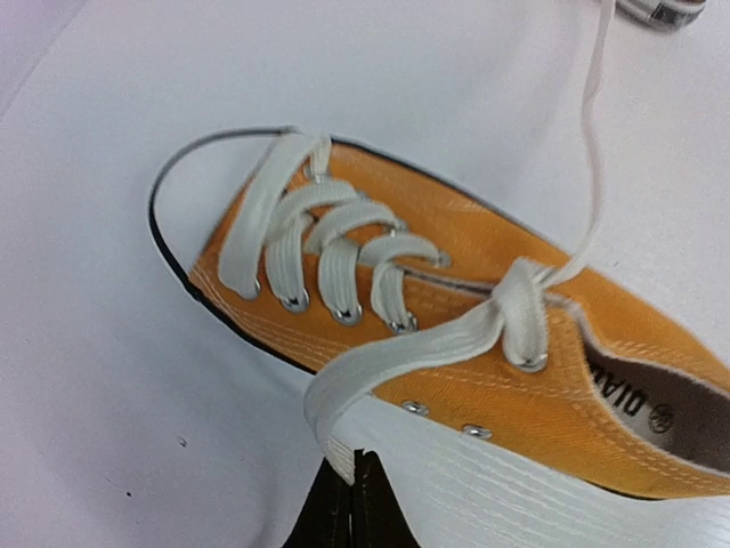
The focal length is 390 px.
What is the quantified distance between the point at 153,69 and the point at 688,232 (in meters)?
0.325

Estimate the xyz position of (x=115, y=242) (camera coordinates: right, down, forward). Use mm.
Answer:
(-133, -13, 188)

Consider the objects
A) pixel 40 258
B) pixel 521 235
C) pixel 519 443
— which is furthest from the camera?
pixel 40 258

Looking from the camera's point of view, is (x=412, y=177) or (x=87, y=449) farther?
(x=87, y=449)

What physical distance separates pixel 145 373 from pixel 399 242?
0.144 metres

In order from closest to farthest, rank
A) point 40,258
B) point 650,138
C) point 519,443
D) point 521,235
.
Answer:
point 519,443 → point 521,235 → point 650,138 → point 40,258

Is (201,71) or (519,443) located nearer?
(519,443)

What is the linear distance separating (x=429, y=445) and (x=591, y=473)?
2.60 inches

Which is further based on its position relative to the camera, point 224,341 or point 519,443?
point 224,341

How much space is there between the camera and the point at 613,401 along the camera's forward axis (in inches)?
4.45

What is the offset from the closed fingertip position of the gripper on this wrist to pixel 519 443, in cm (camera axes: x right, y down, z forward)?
(4.6, -0.2, 0.2)

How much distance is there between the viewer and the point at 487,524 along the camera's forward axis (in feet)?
0.418

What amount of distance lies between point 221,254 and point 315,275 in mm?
29

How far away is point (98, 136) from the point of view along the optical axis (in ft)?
0.693

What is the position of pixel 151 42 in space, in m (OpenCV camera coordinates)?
(-0.148, -0.163, 0.223)

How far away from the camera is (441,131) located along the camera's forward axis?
16.7cm

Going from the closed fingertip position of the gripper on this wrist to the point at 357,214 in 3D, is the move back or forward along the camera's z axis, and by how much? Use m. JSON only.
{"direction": "forward", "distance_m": 0.020}

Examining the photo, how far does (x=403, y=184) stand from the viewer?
12.8 centimetres

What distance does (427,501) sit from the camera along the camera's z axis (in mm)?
134

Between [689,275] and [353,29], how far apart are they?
0.214 metres

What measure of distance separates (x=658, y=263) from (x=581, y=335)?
0.101 m

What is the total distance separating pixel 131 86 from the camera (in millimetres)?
216

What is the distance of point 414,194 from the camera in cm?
12.6

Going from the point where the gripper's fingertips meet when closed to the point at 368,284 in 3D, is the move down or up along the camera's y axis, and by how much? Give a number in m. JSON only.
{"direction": "up", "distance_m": 0.047}

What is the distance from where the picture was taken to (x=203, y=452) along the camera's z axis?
0.506ft

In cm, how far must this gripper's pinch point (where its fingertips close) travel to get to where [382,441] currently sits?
5.3

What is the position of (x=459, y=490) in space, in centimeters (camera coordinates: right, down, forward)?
(4.1, 8.9, 13.3)
